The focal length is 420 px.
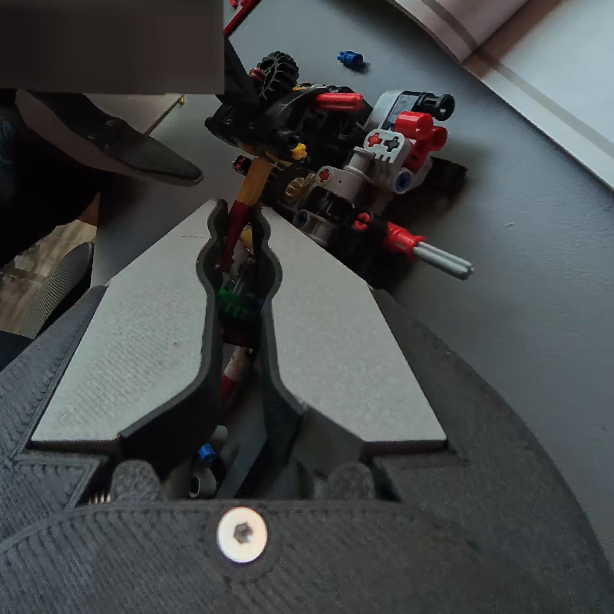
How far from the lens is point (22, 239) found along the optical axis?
0.381m

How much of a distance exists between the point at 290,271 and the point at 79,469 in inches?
2.37

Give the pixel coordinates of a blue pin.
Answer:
(351, 59)

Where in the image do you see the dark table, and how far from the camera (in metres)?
[551, 343], 0.110 metres

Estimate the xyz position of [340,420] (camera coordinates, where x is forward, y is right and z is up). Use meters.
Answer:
(0.072, 0.004, -0.017)

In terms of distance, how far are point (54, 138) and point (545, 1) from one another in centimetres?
18.4

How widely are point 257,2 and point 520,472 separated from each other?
31.8 centimetres

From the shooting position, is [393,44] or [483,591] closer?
[483,591]

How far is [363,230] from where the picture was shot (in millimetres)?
122

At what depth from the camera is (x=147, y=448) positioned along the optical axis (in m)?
0.066

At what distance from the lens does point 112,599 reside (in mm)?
47

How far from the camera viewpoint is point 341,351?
8.4cm

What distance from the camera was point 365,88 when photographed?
0.174 meters

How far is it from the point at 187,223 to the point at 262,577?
87mm

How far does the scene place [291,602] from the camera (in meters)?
0.050

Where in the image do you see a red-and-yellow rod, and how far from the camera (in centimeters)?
[241, 203], 13.0 centimeters

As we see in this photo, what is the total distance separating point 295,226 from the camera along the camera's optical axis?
0.129 metres

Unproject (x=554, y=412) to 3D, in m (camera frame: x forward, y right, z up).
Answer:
(0.107, 0.053, -0.022)
